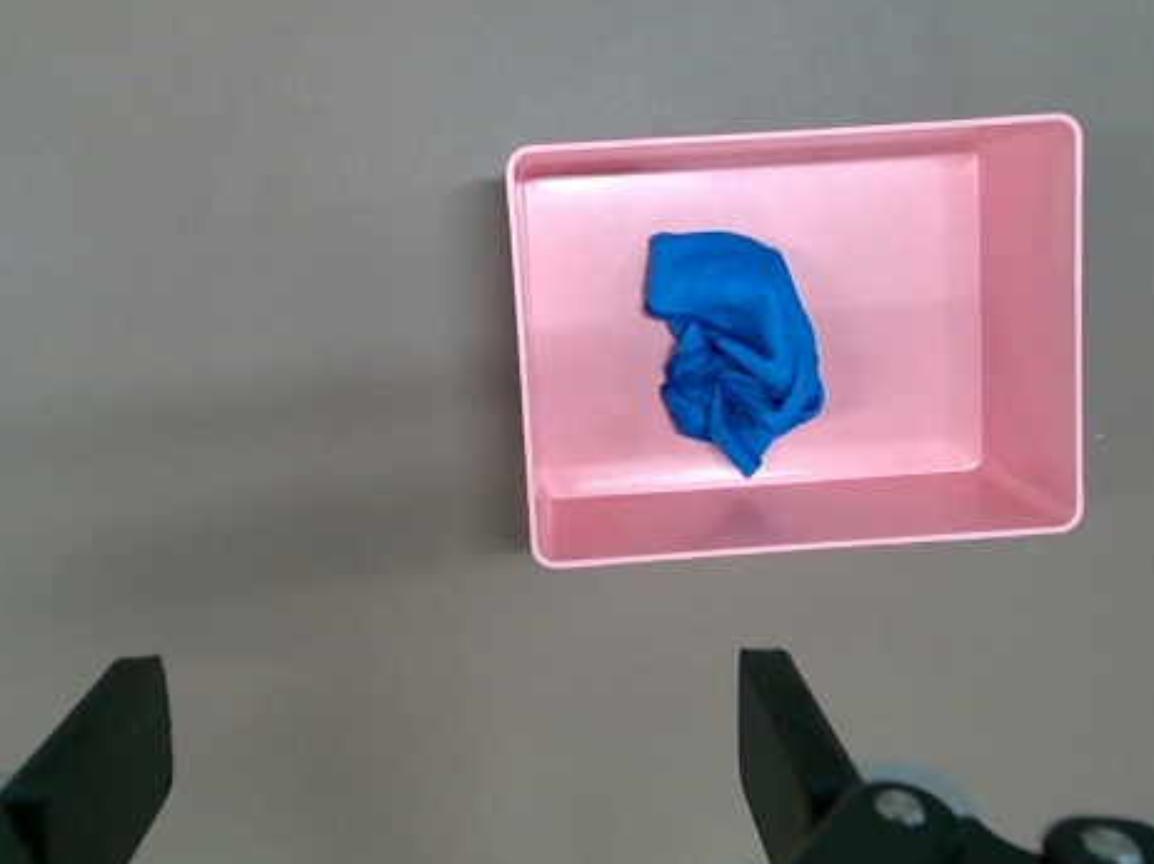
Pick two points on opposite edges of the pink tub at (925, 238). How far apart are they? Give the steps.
Real size ≈ 32.4 cm
Edges: (521, 358), (1079, 323)
Apparent size = sqrt((1079 - 521)^2 + (358 - 323)^2) = 559 px
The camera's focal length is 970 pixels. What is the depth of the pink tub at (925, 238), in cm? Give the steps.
Distance from the camera = focal length * real size / apparent size = 970 * 32.4 / 559 = 56.2 cm
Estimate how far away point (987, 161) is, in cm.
60.0
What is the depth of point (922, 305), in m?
0.62
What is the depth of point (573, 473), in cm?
62.9
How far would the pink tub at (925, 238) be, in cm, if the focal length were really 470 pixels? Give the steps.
Distance from the camera = focal length * real size / apparent size = 470 * 32.4 / 559 = 27.2 cm
